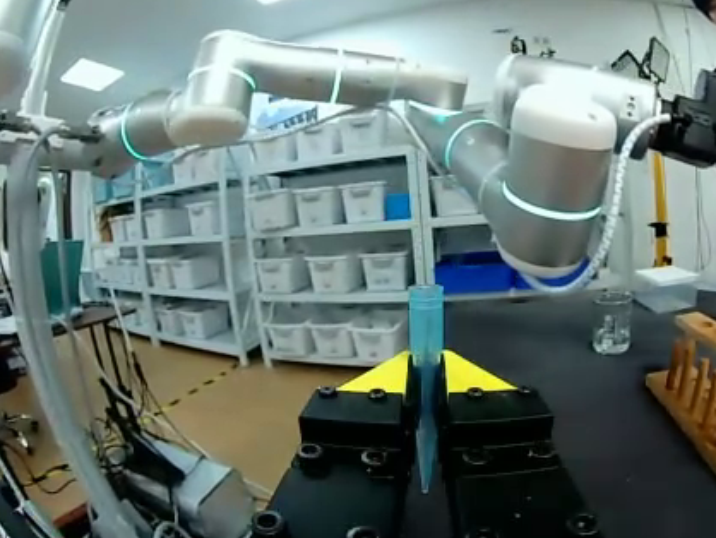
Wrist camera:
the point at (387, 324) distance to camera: 220.5 cm.
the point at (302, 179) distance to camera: 270.4 cm.
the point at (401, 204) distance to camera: 204.2 cm.
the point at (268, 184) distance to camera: 272.7 cm.
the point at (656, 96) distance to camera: 24.4 cm.
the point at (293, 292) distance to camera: 232.5 cm.
